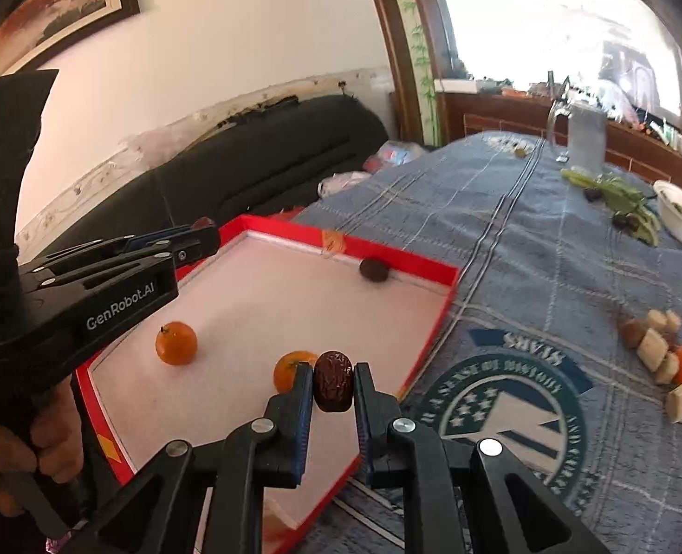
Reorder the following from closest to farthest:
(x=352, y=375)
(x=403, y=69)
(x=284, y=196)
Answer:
(x=352, y=375), (x=284, y=196), (x=403, y=69)

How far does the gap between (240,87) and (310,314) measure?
3.919ft

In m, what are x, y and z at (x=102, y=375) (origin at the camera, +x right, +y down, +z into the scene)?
(-0.230, 0.090, 0.192)

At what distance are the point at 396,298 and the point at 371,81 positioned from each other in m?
1.625

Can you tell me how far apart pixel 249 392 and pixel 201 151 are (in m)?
0.935

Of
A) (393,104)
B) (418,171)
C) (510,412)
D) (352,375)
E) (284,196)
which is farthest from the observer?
(393,104)

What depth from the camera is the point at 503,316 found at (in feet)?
0.634

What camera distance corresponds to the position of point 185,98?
0.842 meters

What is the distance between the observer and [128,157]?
0.755 meters

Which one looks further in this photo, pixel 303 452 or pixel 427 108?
pixel 427 108

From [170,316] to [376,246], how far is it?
20.9cm

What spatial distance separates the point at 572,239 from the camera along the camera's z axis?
0.795 ft

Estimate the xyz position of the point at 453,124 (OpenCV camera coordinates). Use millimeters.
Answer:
(528, -724, 1135)

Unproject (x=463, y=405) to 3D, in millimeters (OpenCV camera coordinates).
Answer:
(75, 76, 149)

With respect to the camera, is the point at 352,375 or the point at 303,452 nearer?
the point at 303,452

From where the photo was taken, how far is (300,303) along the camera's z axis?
236 mm

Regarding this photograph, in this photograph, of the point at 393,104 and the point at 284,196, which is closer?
the point at 284,196

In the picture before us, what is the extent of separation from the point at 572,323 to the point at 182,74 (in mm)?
1314

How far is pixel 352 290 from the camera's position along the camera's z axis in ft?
0.786

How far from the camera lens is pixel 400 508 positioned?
0.358 feet

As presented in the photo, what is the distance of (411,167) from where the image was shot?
446 mm

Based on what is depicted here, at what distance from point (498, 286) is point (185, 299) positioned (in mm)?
296

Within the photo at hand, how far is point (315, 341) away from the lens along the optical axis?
8.00 inches
